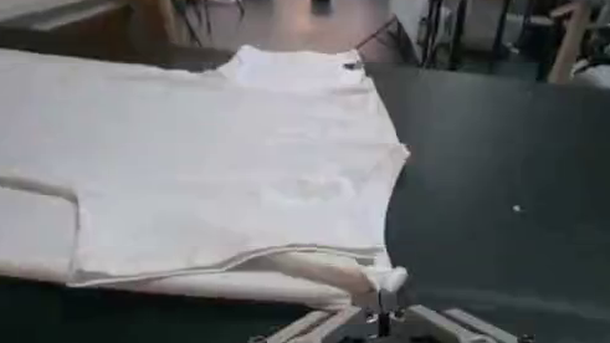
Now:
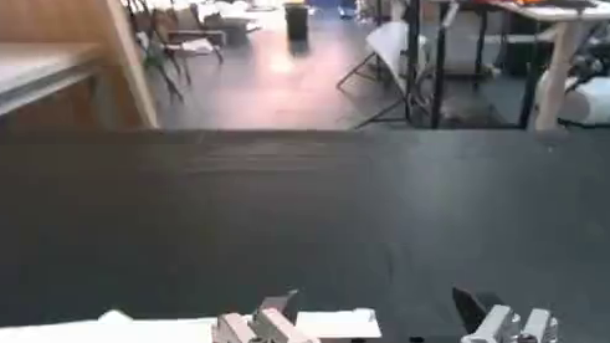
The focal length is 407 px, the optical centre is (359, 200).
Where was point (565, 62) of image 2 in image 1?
[577, 42]
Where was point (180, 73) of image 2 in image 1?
[202, 22]
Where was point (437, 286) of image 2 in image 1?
[418, 163]
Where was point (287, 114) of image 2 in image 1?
hidden
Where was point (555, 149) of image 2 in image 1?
[535, 93]
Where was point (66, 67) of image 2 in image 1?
out of view
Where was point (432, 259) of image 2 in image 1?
[417, 148]
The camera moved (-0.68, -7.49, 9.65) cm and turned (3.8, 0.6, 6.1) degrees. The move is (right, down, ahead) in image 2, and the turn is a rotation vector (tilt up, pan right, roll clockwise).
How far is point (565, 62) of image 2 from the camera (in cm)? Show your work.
Match in image 1: (577, 42)
Lens distortion: small
With the camera's turn undone = (577, 42) rotated by (-3.8, -0.6, -6.1) degrees = (550, 52)
Parallax in x = 550 - 565 = -15 px
Pixels from centre = 550 - 359 = 191 px
Depth = (focal length × move right - pixels from centre × move ahead) / parallax = (407 × (-0.68) - 191 × 9.65) / (-15) = (-276.76 - 1843.15) / (-15) = -2119.91 / (-15) = 141.3 cm
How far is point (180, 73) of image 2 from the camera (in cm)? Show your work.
Match in image 1: (202, 22)
Lens distortion: small
With the camera's turn undone = (202, 22) rotated by (-3.8, -0.6, -6.1) degrees = (185, 70)
Parallax in x = 185 - 180 = 5 px, too small to triangulate
Depth ≈ 386.9 cm
